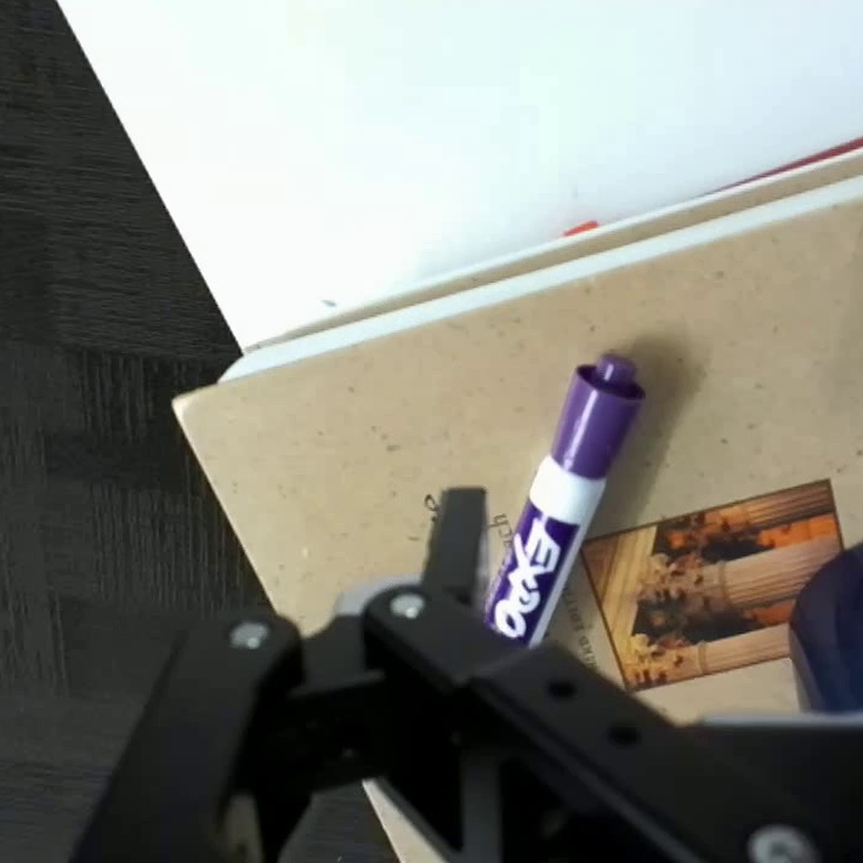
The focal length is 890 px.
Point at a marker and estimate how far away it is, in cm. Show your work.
Position in the image: (603, 399)
Edge pixels: (532, 484), (595, 509)
Apparent size = sqrt((595 - 532)^2 + (509 - 484)^2) = 68 px
True size: about 1.7 cm
Depth = focal length * true size / apparent size = 890 * 1.7 / 68 = 22.2 cm
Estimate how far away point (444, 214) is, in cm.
30.3
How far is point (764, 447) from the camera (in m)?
0.23
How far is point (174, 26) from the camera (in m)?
0.28
